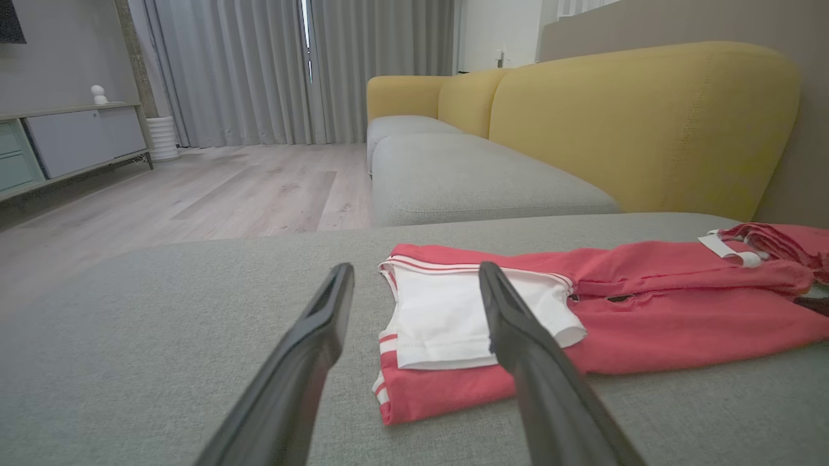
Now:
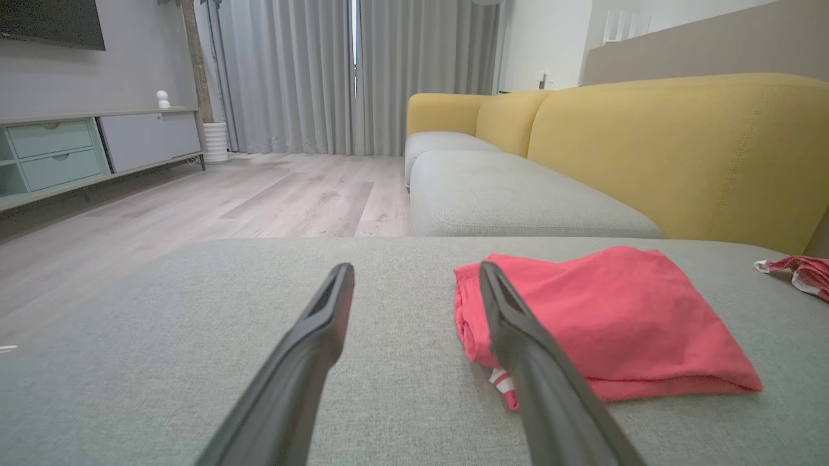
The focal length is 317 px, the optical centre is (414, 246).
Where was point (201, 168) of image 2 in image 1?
[148, 167]
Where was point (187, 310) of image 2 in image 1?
[100, 333]
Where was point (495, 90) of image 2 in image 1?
[454, 71]
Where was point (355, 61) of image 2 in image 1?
[308, 44]
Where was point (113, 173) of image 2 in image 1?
[47, 179]
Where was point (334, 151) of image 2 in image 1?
[293, 141]
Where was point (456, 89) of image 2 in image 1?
[415, 71]
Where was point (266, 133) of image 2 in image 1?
[218, 125]
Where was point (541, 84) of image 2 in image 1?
[499, 62]
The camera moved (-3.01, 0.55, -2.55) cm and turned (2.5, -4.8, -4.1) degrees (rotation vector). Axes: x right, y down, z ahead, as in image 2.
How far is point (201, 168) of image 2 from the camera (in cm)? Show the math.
Match in image 1: (148, 167)
Lens distortion: too large to triangulate
Depth ≈ 271.0 cm
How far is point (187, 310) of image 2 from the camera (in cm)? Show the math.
Match in image 1: (100, 333)
Lens distortion: too large to triangulate
Depth ≈ 30.0 cm
